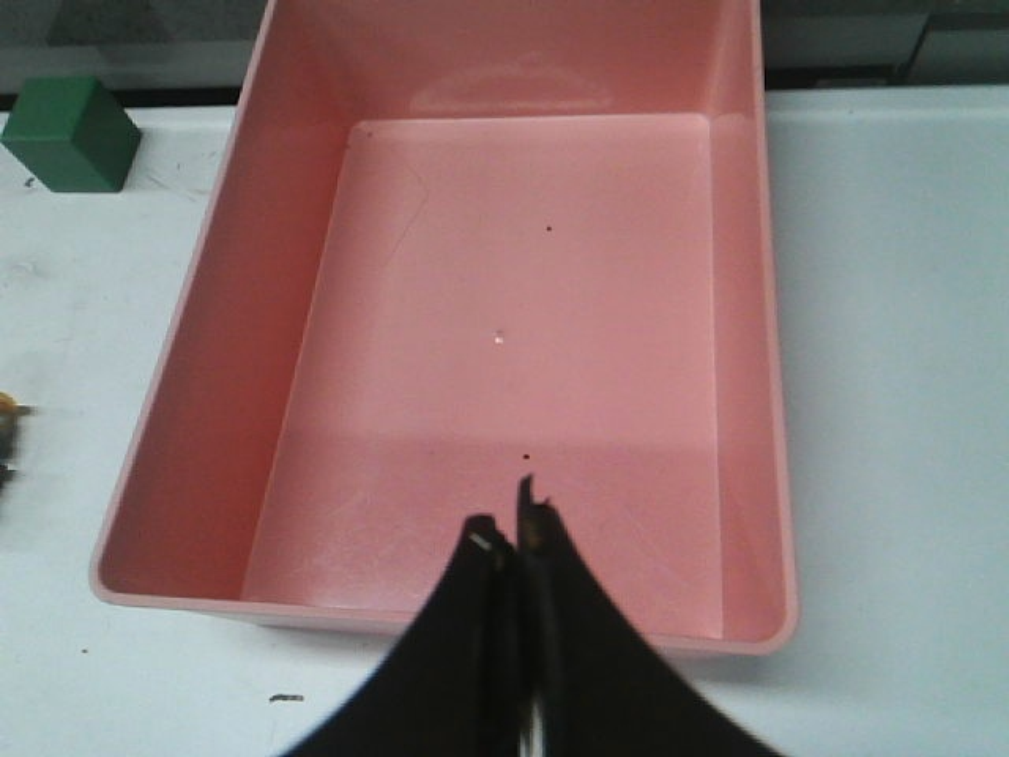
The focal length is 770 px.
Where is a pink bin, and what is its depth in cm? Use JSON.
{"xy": [481, 268], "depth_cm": 42.7}
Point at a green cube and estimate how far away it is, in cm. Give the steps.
Pixel: (68, 130)
Endpoints: (50, 187), (96, 79)
Size in the image = sqrt((96 - 50)^2 + (187 - 79)^2) = 117 px
Physical size ≈ 7.5 cm
Distance = focal length * physical size / size in the image = 770 * 7.5 / 117 = 49.4 cm
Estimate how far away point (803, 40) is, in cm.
44.0
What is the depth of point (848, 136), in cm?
44.1
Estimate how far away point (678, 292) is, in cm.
40.7
